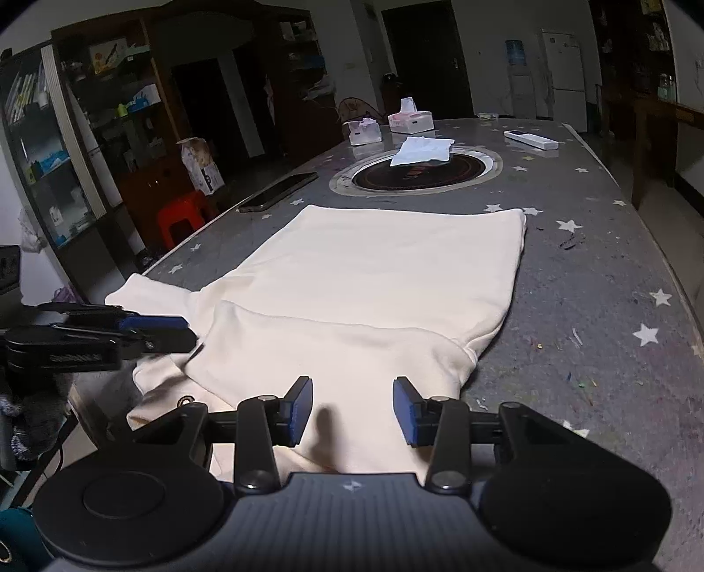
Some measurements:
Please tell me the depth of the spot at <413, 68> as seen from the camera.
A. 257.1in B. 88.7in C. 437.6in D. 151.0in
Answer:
D
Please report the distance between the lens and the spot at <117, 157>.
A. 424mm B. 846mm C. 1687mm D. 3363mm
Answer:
C
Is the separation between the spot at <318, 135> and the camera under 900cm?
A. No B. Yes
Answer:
B
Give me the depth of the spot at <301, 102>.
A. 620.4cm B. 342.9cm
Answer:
B
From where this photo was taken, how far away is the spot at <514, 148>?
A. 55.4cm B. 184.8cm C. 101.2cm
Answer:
A
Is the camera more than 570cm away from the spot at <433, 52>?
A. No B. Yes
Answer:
A
